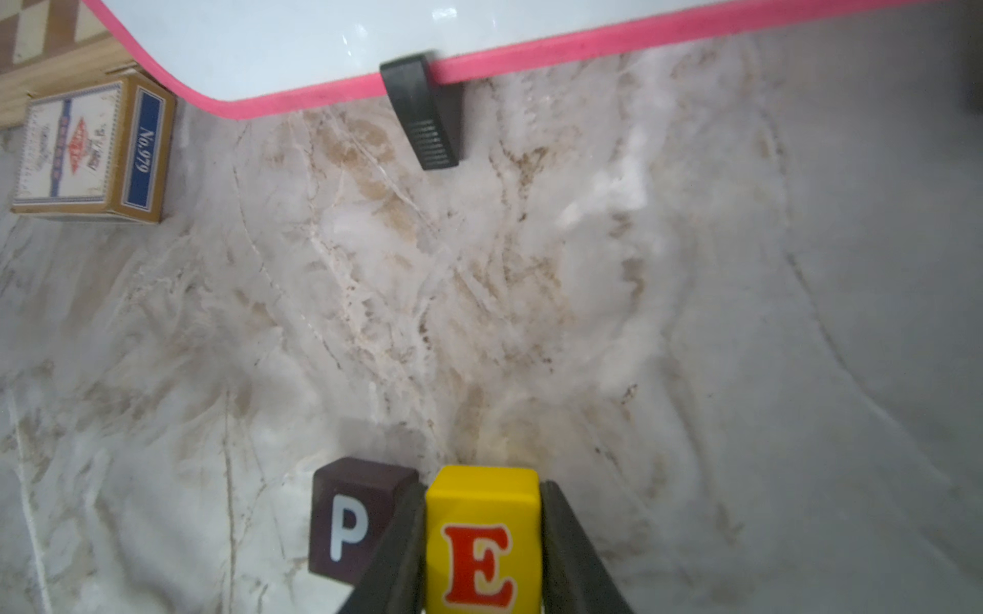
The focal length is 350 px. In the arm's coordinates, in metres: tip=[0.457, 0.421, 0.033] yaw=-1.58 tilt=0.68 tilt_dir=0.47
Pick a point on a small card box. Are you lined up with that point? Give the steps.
Small card box: at (90, 149)
Going straight down, the gripper lands at: (486, 501)
Error right in the image ≈ -0.190 m
Error up in the image ≈ 0.123 m
Image right, in the arm's axes = (cos(yaw), sin(yaw)) = (cos(-1.58), sin(-1.58)) = (-0.009, -1.000)
Image up, in the arm's axes = (-sin(yaw), cos(yaw)) = (1.000, -0.009)
Move = error right · image right + error up · image up = -0.190 · (-0.009, -1.000) + 0.123 · (1.000, -0.009) = (0.125, 0.189) m
Goal = tip + move = (0.457, 0.421) + (0.125, 0.189) = (0.582, 0.610) m
Distance to move = √(0.125² + 0.189²) = 0.227 m
Lined up (within 0.02 m)? 0.227 ≥ 0.02, so no
